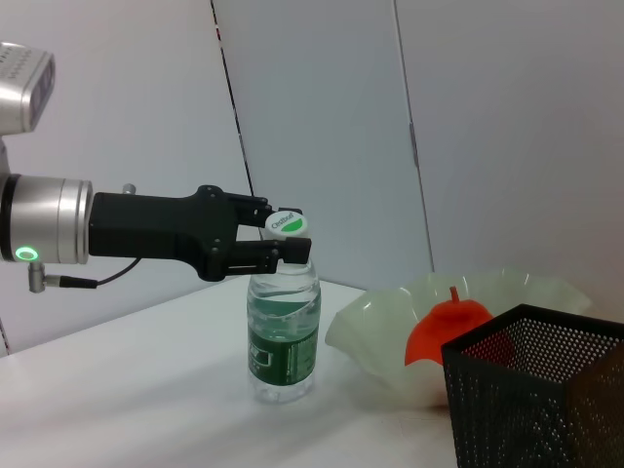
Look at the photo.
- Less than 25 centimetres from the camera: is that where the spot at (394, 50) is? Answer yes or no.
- no
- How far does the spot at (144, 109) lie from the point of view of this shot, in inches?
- The spot at (144, 109) sits 33.9 inches from the camera.
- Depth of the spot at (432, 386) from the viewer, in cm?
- The distance from the camera to the spot at (432, 386) is 43.1 centimetres.
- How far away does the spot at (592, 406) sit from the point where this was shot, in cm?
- From the viewpoint of this photo, the spot at (592, 406) is 27.1 centimetres away.
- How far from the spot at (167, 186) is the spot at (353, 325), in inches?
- As the crow flies, the spot at (353, 325) to the spot at (167, 186) is 18.0 inches.
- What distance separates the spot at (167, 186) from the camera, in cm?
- The camera sees the spot at (167, 186) at a depth of 89.5 centimetres.
